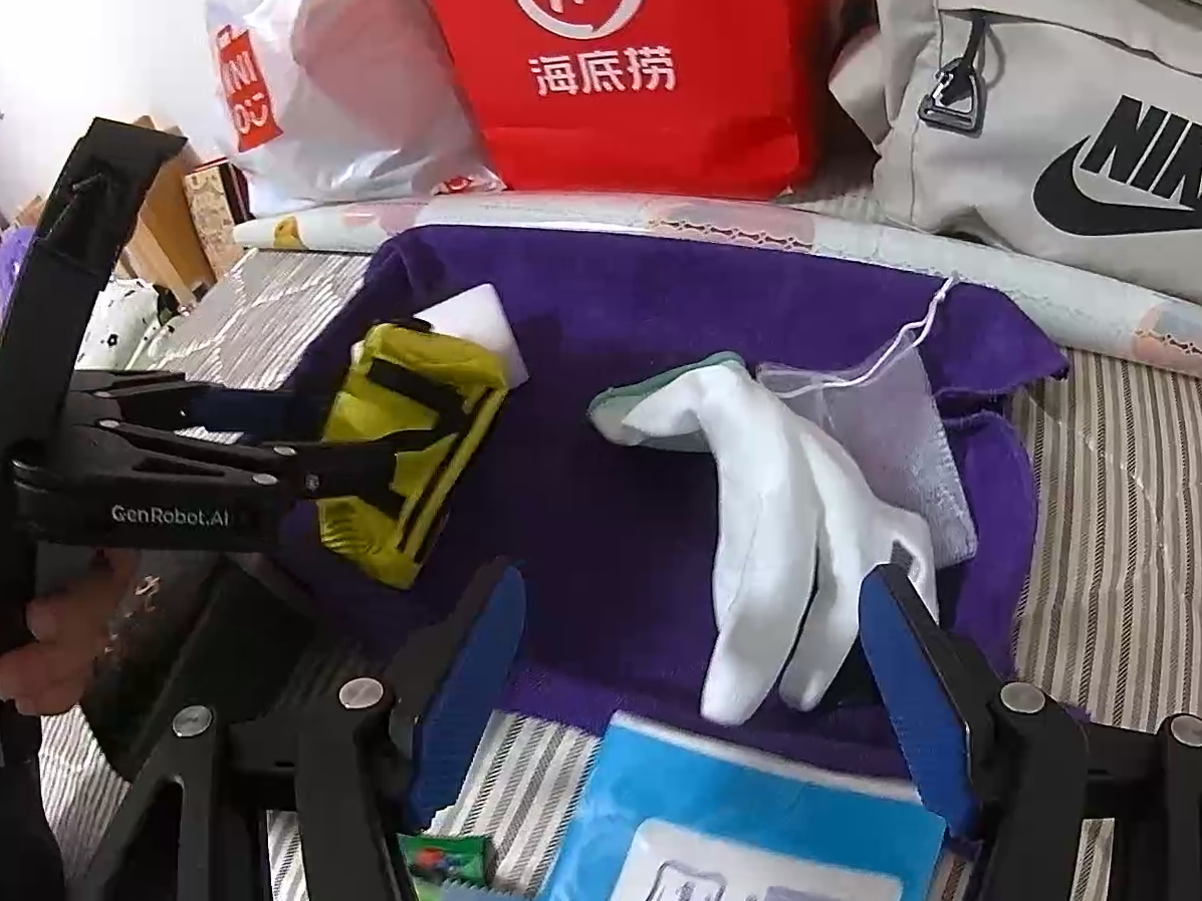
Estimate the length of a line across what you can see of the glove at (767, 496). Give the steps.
Real span ≈ 10.4 cm
Opposite edges: (714, 356), (835, 675)
Apparent span = √((835 - 714)² + (675 - 356)²) = 341 px
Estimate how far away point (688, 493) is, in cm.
24.0
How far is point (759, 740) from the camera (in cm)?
14.1
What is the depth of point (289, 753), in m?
0.061
